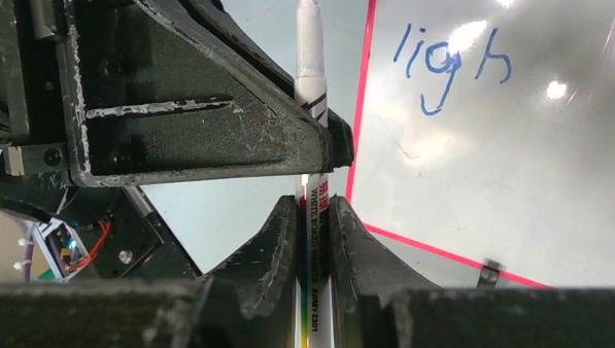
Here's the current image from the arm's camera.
> Now determine: the point at [449, 199] or the point at [232, 38], which is farther from the camera?
The point at [449, 199]
> Now determine: the point at [526, 6] or the point at [134, 5], which is farther from the camera?
The point at [526, 6]
> Now determine: the point at [345, 267] or the point at [10, 100], which is farther from the camera?
The point at [10, 100]
> Range to the point at [267, 102], in cm?
~13.1 centimeters
